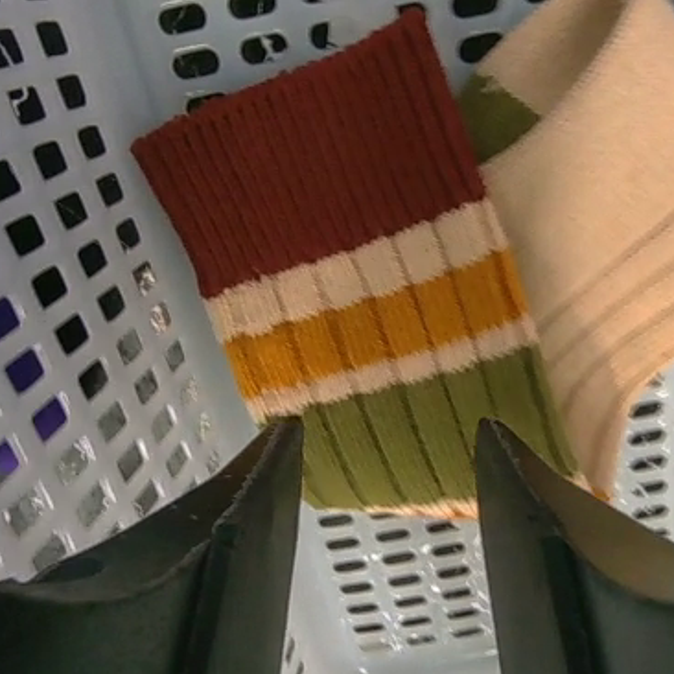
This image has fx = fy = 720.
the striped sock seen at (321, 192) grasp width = 70 mm
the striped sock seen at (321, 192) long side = 108 mm
